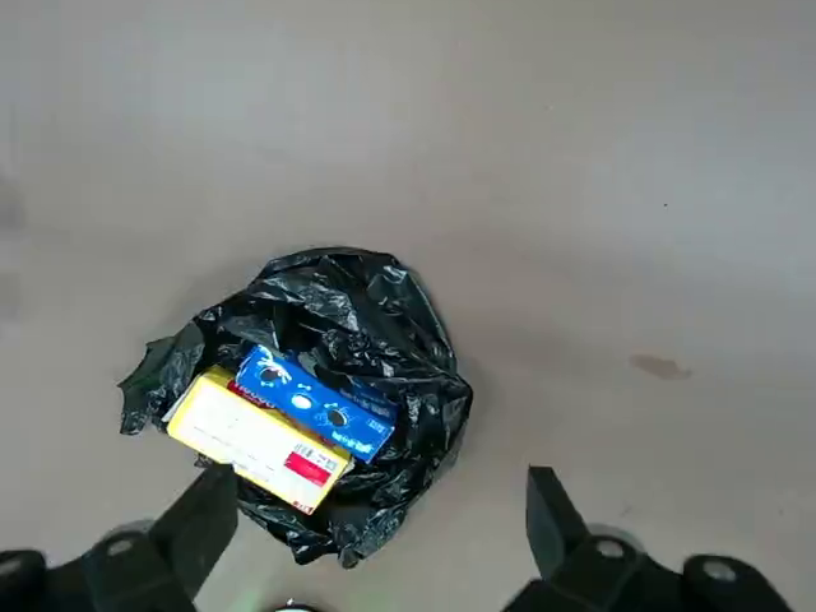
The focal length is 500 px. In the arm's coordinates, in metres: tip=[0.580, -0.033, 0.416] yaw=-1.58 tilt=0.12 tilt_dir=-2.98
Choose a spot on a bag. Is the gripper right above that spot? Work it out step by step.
Bag: pixel (364, 297)
Where the gripper would land: (401, 273)
Offset right in the picture ≈ -0.036 m
Offset up in the picture ≈ -0.014 m
Picture right, in the arm's axes = (cos(yaw), sin(yaw)) = (cos(-1.58), sin(-1.58)) = (-0.009, -1.000)
Picture up, in the arm's axes = (-sin(yaw), cos(yaw)) = (1.000, -0.009)
Move = offset right × picture right + offset up × picture up = -0.036 × (-0.009, -1.000) + (-0.014) × (1.000, -0.009) = (-0.014, 0.036) m
Target = tip + move = (0.580, -0.033) + (-0.014, 0.036) = (0.566, 0.003) m
Distance to move = √((-0.014)² + 0.036²) = 0.039 m
Lined up (within 0.02 m)? 0.039 ≥ 0.02, so no
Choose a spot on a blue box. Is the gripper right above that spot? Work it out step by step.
Blue box: pixel (316, 402)
Where the gripper would land: (401, 273)
Offset right in the picture ≈ -0.094 m
Offset up in the picture ≈ -0.138 m
Picture right, in the arm's axes = (cos(yaw), sin(yaw)) = (cos(-1.58), sin(-1.58)) = (-0.009, -1.000)
Picture up, in the arm's axes = (-sin(yaw), cos(yaw)) = (1.000, -0.009)
Move = offset right × picture right + offset up × picture up = -0.094 × (-0.009, -1.000) + (-0.138) × (1.000, -0.009) = (-0.137, 0.095) m
Target = tip + move = (0.580, -0.033) + (-0.137, 0.095) = (0.443, 0.062) m
Distance to move = √((-0.137)² + 0.095²) = 0.167 m
Lined up (within 0.02 m)? 0.167 ≥ 0.02, so no
